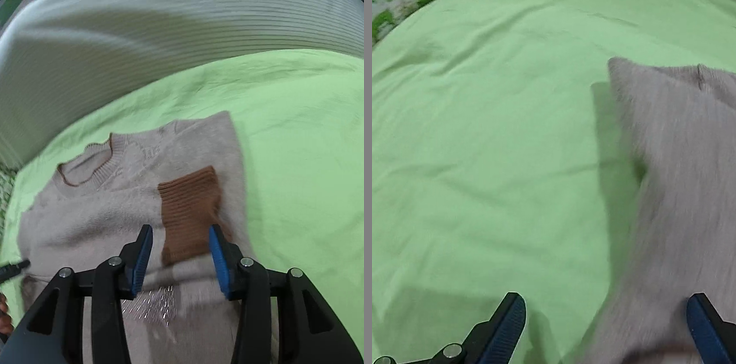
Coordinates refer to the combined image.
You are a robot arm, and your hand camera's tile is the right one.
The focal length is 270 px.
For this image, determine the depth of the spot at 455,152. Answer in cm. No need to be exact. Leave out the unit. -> 19
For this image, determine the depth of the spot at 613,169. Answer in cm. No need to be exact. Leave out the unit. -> 17
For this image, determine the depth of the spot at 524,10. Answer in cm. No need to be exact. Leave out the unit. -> 23
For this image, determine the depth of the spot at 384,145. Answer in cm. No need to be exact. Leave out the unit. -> 20
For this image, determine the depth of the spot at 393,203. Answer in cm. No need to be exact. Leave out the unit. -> 18
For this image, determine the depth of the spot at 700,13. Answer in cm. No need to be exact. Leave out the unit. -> 22
